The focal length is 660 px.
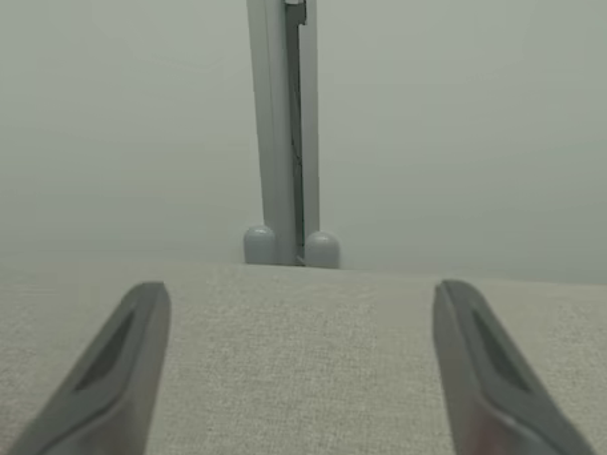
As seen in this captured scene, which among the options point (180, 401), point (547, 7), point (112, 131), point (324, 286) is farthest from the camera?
point (112, 131)

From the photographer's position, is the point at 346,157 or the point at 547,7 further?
the point at 346,157

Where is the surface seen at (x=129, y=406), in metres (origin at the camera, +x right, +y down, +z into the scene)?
(-0.022, 0.023, 0.083)

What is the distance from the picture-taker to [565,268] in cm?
72.8

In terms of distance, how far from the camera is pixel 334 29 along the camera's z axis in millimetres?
662

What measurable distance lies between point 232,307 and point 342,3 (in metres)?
0.385

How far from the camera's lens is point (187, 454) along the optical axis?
10.69 inches

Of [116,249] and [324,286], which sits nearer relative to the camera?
[324,286]

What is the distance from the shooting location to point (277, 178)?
756mm

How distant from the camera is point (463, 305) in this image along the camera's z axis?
97 mm

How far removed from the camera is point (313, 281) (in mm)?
418

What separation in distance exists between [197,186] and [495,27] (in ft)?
1.205

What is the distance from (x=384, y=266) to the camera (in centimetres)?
76.8

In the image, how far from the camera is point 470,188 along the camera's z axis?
2.324 ft

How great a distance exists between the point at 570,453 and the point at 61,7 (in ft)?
2.424

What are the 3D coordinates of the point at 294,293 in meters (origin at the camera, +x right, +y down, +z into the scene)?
(-0.006, 0.040, 0.403)

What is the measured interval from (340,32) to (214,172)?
215 mm

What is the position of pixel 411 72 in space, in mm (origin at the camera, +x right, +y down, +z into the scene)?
(109, -156, 667)

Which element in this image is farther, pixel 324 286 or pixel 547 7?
pixel 547 7

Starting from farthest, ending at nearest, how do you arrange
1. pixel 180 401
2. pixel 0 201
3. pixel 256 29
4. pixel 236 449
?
1. pixel 0 201
2. pixel 256 29
3. pixel 180 401
4. pixel 236 449

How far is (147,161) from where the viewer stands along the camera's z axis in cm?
76.8

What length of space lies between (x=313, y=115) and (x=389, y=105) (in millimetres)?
81

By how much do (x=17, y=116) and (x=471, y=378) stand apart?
0.783 m
